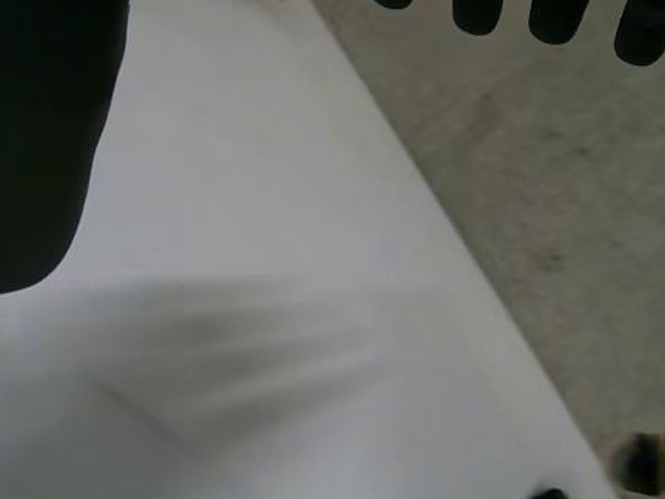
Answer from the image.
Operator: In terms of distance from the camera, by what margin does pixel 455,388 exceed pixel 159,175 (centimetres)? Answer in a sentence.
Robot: My estimate is 11.5 cm.
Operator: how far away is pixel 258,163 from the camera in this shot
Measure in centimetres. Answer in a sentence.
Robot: It's roughly 41.2 cm from the lens.
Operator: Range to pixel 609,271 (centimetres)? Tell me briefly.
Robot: 60.0 cm or so.
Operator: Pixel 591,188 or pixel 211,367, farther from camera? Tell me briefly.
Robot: Looks like pixel 591,188.
